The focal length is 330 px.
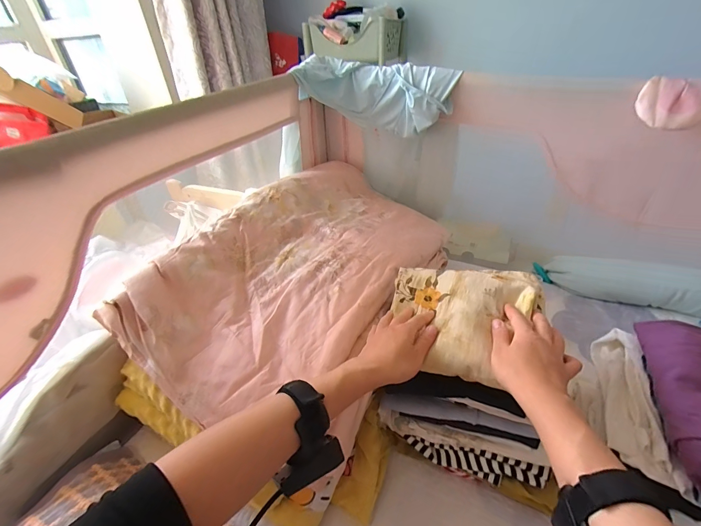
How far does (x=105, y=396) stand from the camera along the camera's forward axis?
0.578m

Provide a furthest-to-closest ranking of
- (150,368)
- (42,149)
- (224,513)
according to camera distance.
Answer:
1. (150,368)
2. (42,149)
3. (224,513)

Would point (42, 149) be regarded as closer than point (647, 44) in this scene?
Yes

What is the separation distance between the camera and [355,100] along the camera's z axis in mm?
852

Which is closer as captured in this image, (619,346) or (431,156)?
(619,346)

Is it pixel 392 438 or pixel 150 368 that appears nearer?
pixel 150 368

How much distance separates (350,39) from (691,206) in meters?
1.208

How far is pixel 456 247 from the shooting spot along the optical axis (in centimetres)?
155.2

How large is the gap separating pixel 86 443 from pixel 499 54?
1.945 metres

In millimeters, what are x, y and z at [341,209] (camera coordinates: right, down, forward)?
(-21, -133, 820)

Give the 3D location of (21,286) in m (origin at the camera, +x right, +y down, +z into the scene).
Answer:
(-0.452, 0.033, 0.455)

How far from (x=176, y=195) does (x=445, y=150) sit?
0.798m

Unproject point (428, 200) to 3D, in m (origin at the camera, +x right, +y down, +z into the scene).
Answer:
(0.235, -0.186, 0.993)

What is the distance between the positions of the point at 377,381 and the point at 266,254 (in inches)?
15.85

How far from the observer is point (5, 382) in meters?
0.463

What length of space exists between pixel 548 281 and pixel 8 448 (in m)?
1.154

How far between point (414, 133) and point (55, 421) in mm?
910

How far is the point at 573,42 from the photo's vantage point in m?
1.442

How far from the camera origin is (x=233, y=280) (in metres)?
0.619

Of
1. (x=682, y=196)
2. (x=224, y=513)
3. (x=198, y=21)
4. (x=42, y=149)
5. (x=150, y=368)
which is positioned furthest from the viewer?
(x=198, y=21)

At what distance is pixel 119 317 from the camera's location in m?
0.532

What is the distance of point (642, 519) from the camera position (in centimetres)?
21.3

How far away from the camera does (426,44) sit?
148.0 cm
